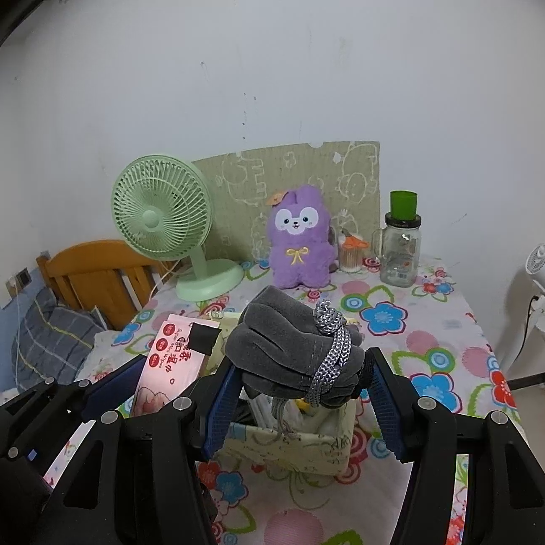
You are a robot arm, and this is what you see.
The purple plush toy seen at (302, 256) or the green lid seen at (402, 201), which is larger in reality?
=> the purple plush toy
Which is it in the photo: is the green lid seen at (402, 201) to the left or to the right of the green desk fan seen at (160, 201)?
=> right
Someone wants to drag the purple plush toy seen at (302, 256) to the green desk fan seen at (160, 201). Do they drag it right or left in the picture?
=> left
